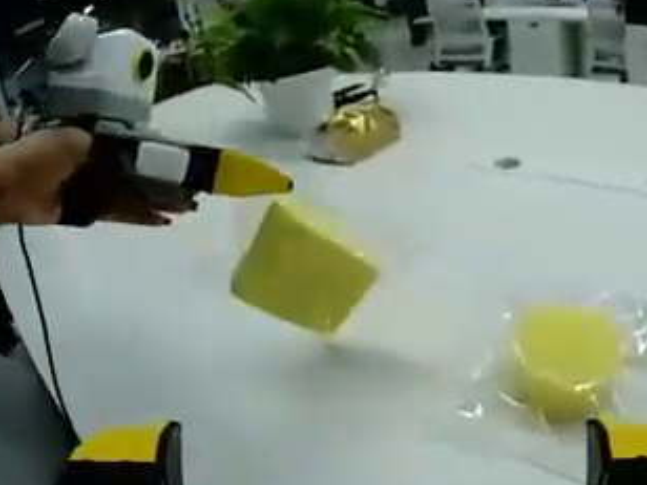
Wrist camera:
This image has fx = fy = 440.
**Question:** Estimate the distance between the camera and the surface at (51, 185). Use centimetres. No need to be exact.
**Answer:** 26 cm

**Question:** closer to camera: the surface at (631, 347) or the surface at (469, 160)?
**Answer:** the surface at (631, 347)

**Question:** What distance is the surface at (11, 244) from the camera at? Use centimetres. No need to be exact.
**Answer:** 80 cm

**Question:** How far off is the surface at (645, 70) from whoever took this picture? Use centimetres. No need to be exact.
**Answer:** 207 cm

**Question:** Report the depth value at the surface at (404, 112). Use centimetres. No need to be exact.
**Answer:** 90 cm

